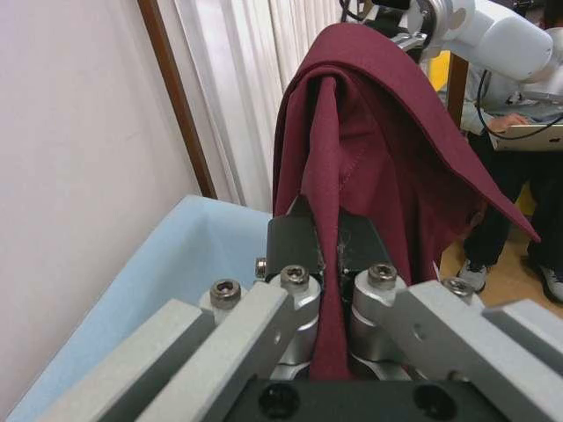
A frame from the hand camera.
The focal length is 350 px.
Please tell me the depth of point (301,203) as seen from the camera.
A) 17 centimeters
B) 11 centimeters
=> A) 17 centimeters
